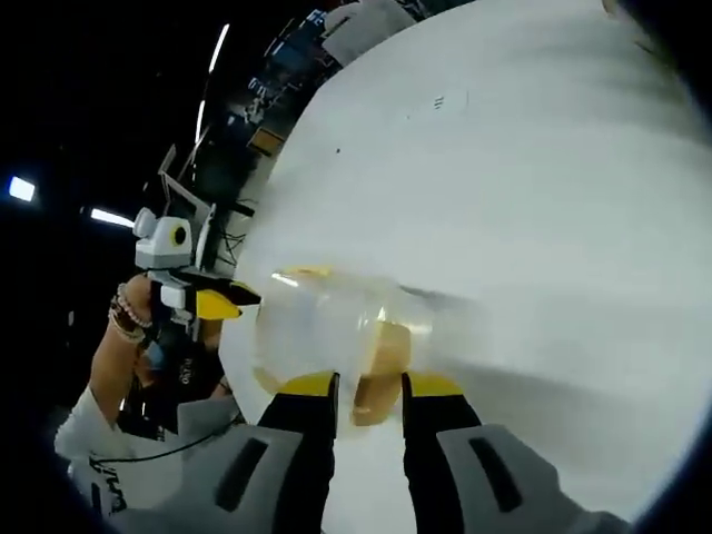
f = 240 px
### Is the spot at pixel x=559, y=197 in excess of 30 cm from the lens? Format: JSON
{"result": false}

### Find the distance between the spot at pixel x=319, y=179 and the camera. In cm, please. Format: JSON
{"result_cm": 42.2}

### Which has more distance from the camera: the spot at pixel x=522, y=179 or the spot at pixel x=229, y=184? Format: JSON
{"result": "spot at pixel x=229, y=184"}

